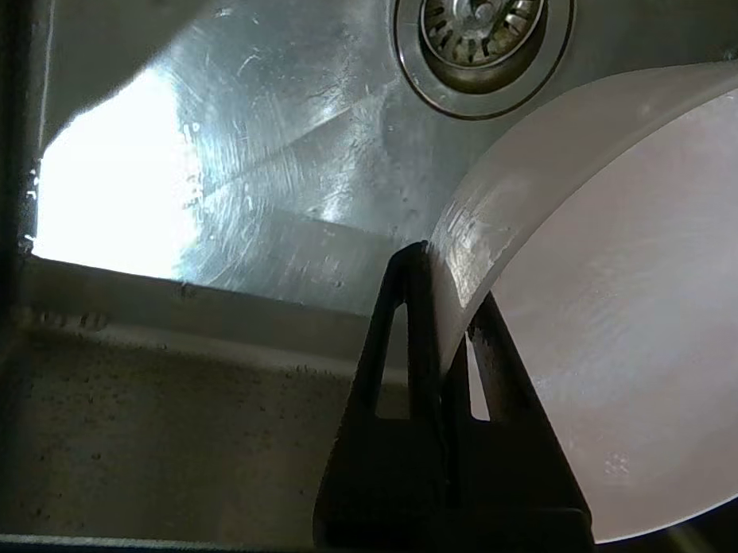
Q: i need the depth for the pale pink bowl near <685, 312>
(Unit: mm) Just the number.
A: 163
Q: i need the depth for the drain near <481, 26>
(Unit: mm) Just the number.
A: 305
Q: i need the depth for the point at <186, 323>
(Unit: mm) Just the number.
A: 371
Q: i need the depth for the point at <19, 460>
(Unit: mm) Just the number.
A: 273
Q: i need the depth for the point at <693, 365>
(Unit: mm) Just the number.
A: 166
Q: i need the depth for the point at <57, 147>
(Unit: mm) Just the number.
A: 295
